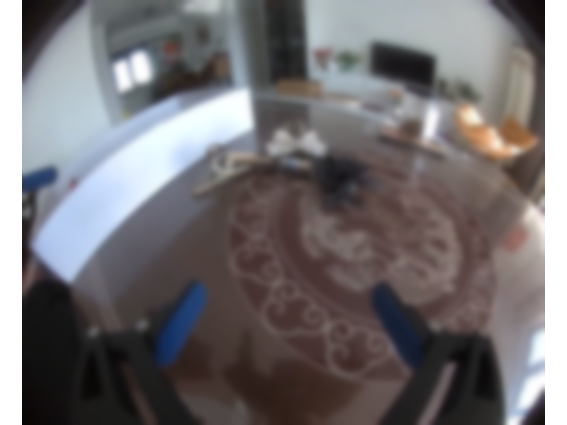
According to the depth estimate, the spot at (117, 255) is 202mm from the camera.
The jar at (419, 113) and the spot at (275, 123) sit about 324mm from each other.
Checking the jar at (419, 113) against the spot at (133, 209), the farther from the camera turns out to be the jar at (419, 113).
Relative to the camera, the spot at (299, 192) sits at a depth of 255mm.
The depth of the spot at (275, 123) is 429mm.
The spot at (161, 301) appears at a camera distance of 163mm.
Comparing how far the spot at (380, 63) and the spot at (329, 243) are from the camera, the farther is the spot at (380, 63).
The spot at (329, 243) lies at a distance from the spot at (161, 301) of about 182mm.
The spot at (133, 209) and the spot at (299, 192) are 264mm apart.
